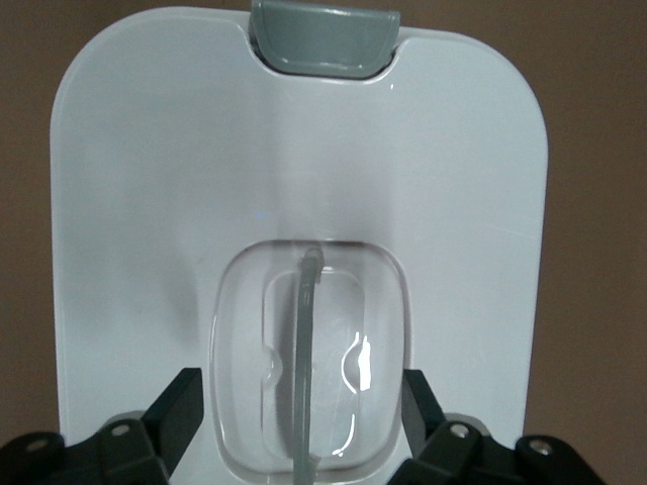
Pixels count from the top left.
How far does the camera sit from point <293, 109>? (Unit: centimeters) 17.2
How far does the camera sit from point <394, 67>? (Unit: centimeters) 17.5
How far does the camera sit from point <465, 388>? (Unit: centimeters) 20.4
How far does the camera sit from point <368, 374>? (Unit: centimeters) 19.7
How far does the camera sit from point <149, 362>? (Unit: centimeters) 18.2
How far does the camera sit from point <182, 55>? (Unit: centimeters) 16.4
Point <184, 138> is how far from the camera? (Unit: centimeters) 16.9
